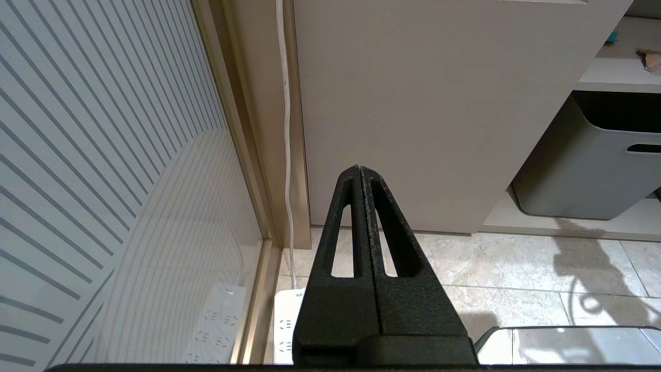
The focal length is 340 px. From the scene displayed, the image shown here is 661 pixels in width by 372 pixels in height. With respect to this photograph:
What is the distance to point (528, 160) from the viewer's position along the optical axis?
0.771m

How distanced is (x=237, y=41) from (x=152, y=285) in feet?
0.916

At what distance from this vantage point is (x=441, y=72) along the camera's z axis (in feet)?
1.532

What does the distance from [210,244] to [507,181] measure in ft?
1.797

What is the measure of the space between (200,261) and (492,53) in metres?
0.451

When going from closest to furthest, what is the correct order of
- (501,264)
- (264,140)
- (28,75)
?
(28,75)
(264,140)
(501,264)

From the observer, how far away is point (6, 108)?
0.153m

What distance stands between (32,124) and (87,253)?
0.084m

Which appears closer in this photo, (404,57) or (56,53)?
(56,53)

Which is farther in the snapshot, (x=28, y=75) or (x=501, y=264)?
(x=501, y=264)

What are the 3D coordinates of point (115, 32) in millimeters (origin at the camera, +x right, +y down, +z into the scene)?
(-142, -104, 219)

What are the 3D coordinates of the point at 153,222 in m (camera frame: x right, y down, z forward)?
(-0.149, 0.027, 0.279)

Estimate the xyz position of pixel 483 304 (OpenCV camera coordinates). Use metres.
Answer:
(0.328, 0.248, 0.720)

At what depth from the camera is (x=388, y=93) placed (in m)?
0.498

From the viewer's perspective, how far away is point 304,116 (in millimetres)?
544

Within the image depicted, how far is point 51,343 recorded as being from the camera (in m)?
0.186

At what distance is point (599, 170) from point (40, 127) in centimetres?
83.4

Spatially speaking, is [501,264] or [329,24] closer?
[329,24]

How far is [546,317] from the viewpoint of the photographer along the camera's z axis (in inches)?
27.69

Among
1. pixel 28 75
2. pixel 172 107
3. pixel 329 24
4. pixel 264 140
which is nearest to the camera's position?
pixel 28 75

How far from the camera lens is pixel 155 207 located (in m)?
0.281

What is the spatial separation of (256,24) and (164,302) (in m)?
0.312

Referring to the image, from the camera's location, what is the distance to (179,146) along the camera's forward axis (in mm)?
314
